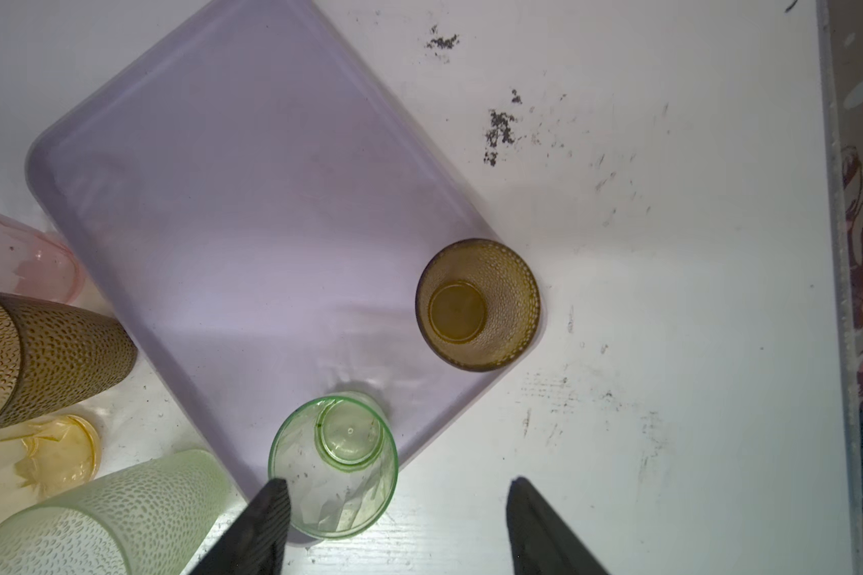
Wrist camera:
### Using screen coordinates where y increases downward, is the dy needed to move a cursor from the frosted tumbler at <101, 547> to the dimpled translucent brown tumbler at <9, 356> negative or positive?
negative

### Going by the picture, should the dimpled translucent brown tumbler at <9, 356> be shifted left or right to make it more off-centre?
left

